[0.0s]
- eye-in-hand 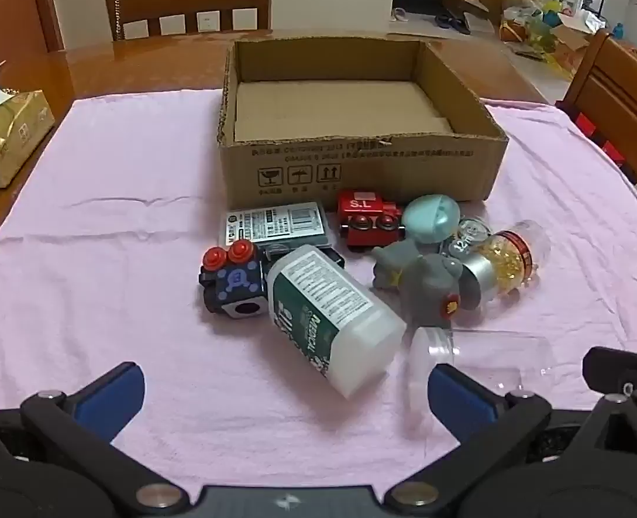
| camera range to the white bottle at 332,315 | 23.8 cm |
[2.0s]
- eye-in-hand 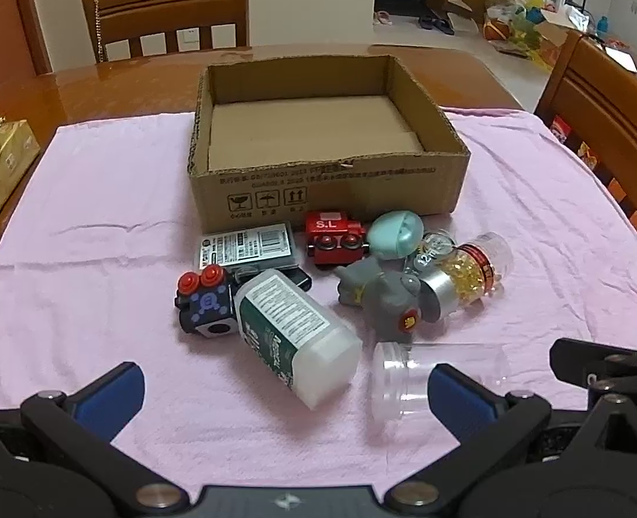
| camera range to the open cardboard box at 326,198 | 37.9 cm |
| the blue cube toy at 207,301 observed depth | 30.9 cm |
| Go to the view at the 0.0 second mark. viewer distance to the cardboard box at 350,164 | 34.6 cm |
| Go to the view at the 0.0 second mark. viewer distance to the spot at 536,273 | 34.9 cm |
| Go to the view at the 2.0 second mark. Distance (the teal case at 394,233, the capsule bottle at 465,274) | 7.2 cm |
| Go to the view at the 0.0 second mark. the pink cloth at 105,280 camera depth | 31.8 cm |
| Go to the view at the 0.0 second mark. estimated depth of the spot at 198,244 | 34.9 cm |
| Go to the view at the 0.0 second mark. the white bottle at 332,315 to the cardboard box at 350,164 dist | 15.3 cm |
